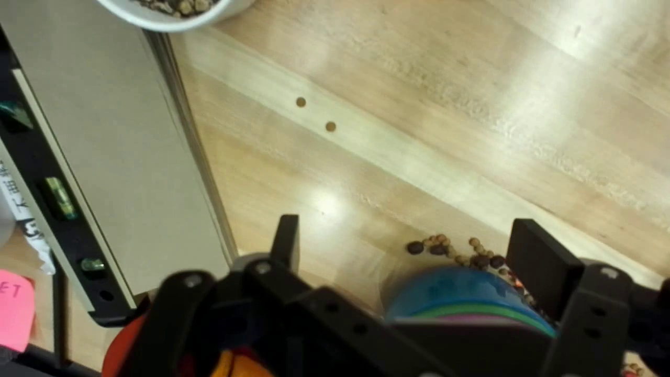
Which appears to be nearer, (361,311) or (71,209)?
(361,311)

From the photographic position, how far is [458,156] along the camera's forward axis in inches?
9.08

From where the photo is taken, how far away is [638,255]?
249 millimetres

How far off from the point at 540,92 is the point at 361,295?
17.6 cm

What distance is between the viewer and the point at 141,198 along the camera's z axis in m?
0.25

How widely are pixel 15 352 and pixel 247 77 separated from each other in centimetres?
33.8

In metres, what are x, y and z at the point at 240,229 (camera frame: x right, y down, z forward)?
(-0.066, 0.028, 0.267)

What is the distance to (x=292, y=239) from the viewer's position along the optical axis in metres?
0.13

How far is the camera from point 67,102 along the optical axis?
0.23 meters

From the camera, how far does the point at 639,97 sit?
207 mm

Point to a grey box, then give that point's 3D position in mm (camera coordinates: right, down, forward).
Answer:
(125, 146), at (-129, -26, 235)

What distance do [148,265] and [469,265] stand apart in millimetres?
225

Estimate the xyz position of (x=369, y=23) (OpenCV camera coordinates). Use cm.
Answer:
(1.8, -8.8, 20.5)

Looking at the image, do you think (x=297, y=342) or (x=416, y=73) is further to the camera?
(x=416, y=73)

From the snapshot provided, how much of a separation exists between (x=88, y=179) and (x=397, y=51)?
20.8 cm

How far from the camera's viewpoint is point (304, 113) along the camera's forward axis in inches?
9.00

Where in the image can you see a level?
(44, 162)

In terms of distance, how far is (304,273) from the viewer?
279 millimetres

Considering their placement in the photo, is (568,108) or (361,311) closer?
(361,311)
